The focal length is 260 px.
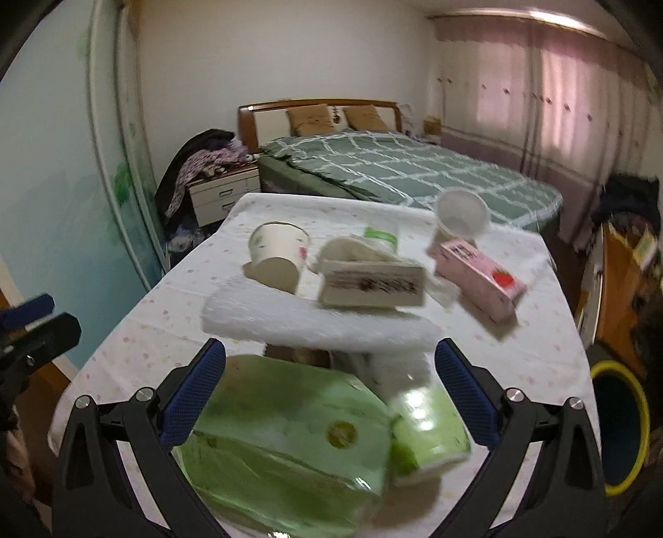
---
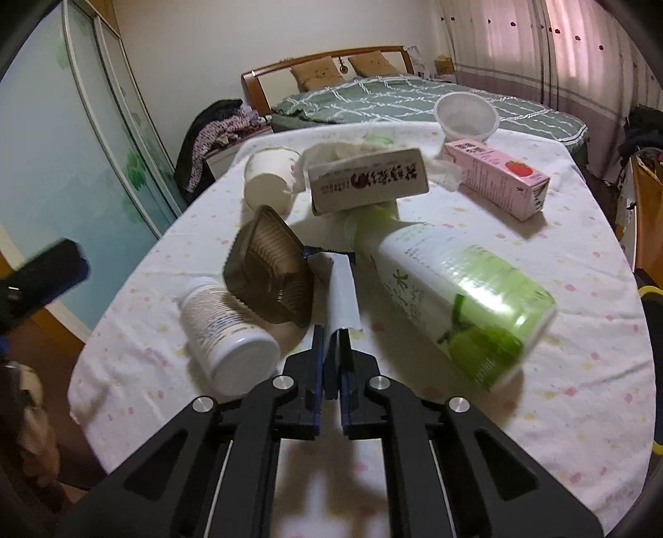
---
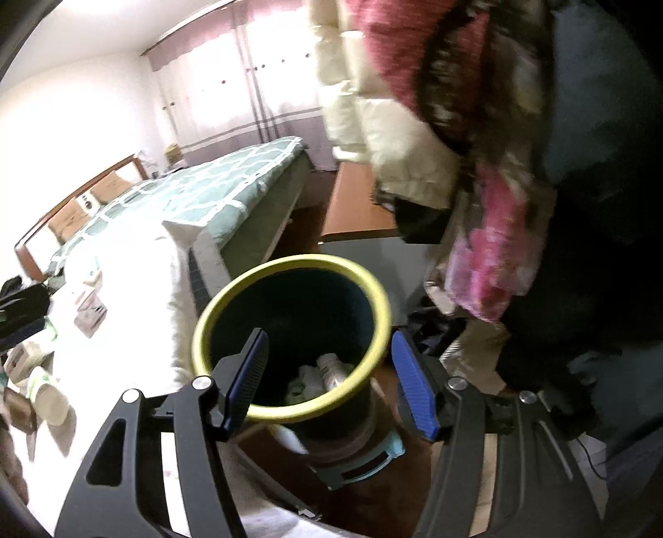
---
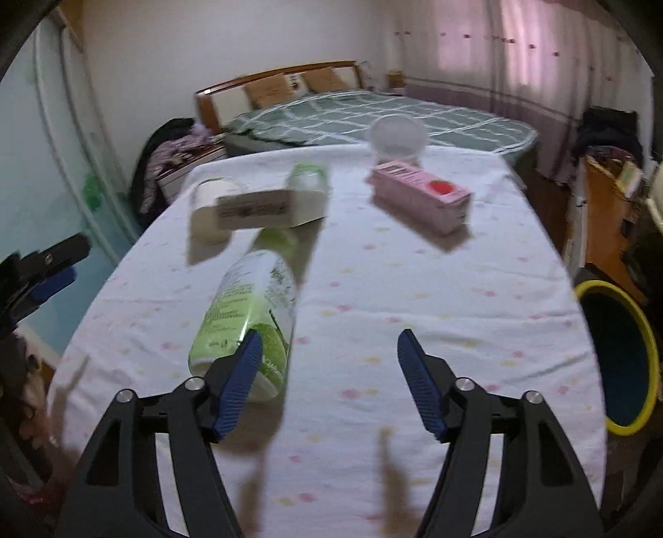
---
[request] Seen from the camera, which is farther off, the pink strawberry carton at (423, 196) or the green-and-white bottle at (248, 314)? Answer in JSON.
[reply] {"value": "pink strawberry carton"}
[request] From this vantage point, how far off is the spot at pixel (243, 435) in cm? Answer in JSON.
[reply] {"value_cm": 14}
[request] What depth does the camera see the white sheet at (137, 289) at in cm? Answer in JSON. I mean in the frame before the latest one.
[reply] {"value_cm": 31}
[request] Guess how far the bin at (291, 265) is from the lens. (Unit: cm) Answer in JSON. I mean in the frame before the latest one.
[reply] {"value_cm": 37}
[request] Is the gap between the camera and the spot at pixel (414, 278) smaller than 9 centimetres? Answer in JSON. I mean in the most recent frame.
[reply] {"value": false}
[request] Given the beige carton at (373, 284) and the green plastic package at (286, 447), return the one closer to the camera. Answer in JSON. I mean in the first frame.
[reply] {"value": "green plastic package"}
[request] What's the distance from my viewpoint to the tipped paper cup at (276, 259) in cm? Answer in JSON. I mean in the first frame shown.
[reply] {"value_cm": 28}
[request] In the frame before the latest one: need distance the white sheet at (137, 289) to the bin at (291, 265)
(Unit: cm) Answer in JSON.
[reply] {"value_cm": 25}
